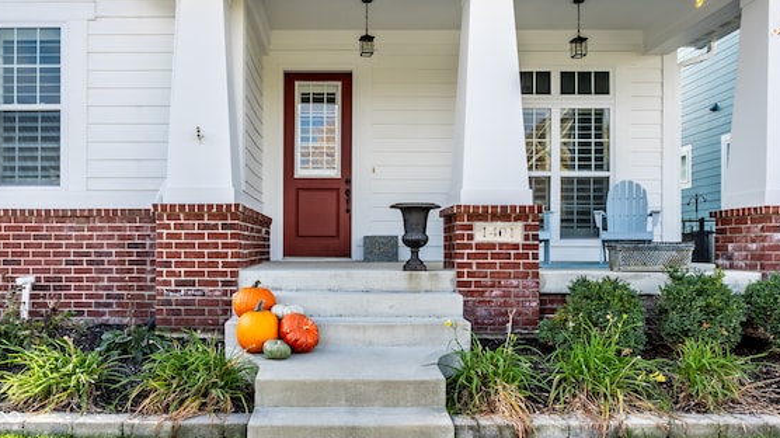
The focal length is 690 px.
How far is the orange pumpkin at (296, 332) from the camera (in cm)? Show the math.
Edge pixels: (298, 313), (298, 353)
Real span: about 26.5 cm
Apparent span = 353 - 313 = 40 px
Distance from the camera = focal length * real span / apparent span = 690 * 26.5 / 40 = 457.1 cm
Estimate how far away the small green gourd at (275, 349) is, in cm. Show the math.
Edge pixels: (262, 349), (291, 349)
Real span: about 18.2 cm
Apparent span = 291 - 262 = 29 px
Distance from the camera = focal length * real span / apparent span = 690 * 18.2 / 29 = 433.0 cm
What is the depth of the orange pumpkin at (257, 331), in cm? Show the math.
Edge pixels: (256, 309), (256, 354)
Real span: about 28.6 cm
Apparent span = 354 - 309 = 45 px
Distance from the camera = focal length * real span / apparent span = 690 * 28.6 / 45 = 438.5 cm
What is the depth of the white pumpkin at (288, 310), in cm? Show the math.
Edge pixels: (272, 312), (302, 306)
Real span: about 20.7 cm
Apparent span = sqrt((302 - 272)^2 + (312 - 306)^2) = 31 px
Distance from the camera = focal length * real span / apparent span = 690 * 20.7 / 31 = 460.7 cm
